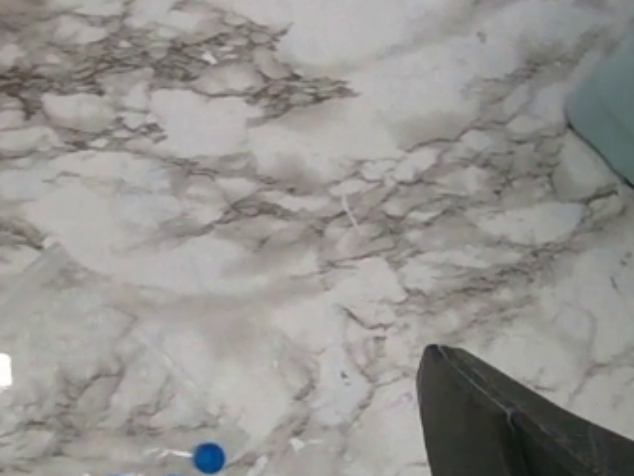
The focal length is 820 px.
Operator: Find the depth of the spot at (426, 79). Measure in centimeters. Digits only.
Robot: 51.9
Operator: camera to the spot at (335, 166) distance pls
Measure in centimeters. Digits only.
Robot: 47.9
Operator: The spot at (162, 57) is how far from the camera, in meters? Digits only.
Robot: 0.460
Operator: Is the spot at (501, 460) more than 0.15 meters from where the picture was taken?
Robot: no
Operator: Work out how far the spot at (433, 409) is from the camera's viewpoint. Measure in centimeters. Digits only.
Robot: 14.3
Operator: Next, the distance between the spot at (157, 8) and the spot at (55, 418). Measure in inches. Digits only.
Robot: 9.4
